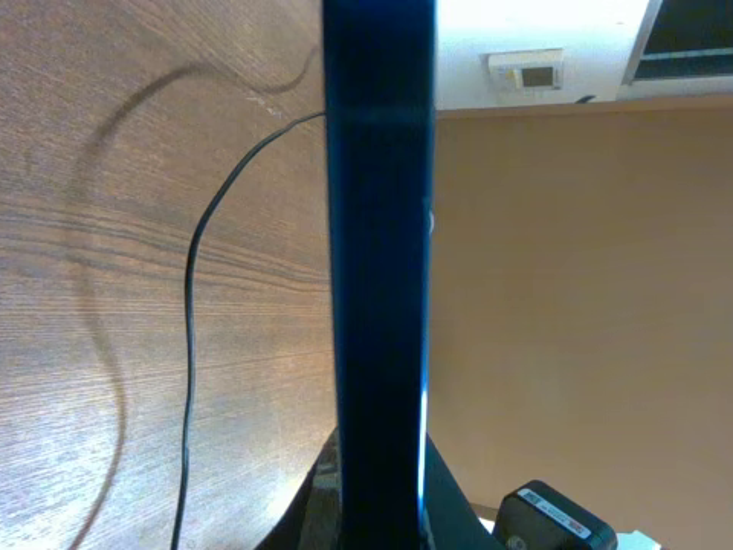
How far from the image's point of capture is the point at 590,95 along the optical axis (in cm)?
93.9

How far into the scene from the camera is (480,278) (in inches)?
40.55

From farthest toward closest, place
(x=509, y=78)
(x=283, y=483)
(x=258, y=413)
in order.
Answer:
(x=509, y=78) → (x=283, y=483) → (x=258, y=413)

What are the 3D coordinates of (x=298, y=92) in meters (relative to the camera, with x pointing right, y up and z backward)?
(-0.070, 0.190, -0.519)

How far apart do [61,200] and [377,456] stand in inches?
11.27

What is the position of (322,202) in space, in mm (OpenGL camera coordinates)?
(-51, 86, -592)

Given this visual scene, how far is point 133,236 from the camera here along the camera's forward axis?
33.1 cm

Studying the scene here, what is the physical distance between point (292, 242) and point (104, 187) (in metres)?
0.236

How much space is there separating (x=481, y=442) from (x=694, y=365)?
0.420 m

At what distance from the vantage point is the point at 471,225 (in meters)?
1.047

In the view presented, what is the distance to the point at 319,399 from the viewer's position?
24.41 inches

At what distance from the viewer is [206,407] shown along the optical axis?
0.414 metres

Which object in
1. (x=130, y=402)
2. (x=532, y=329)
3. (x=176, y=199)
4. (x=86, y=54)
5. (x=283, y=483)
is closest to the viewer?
(x=86, y=54)

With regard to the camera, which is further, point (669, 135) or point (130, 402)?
point (669, 135)

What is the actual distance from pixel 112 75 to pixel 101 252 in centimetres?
10.8

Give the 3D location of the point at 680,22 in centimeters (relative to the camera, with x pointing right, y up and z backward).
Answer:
(47.0, 37.9, -71.8)

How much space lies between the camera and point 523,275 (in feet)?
3.269

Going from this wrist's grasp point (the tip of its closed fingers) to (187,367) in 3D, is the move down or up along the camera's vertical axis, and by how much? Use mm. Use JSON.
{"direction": "down", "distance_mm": 37}

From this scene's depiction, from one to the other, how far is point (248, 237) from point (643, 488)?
86.6 centimetres

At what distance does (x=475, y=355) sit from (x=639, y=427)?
327 millimetres

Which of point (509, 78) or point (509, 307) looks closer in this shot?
point (509, 78)

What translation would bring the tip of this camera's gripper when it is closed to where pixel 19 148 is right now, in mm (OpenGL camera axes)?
(-180, 98, -163)

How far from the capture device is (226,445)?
442 millimetres

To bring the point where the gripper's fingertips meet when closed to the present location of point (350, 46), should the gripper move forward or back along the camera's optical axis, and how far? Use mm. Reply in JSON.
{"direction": "back", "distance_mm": 47}

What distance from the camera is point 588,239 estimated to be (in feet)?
3.133

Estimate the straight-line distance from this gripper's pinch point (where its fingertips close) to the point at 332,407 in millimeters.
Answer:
582

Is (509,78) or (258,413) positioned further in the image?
(509,78)
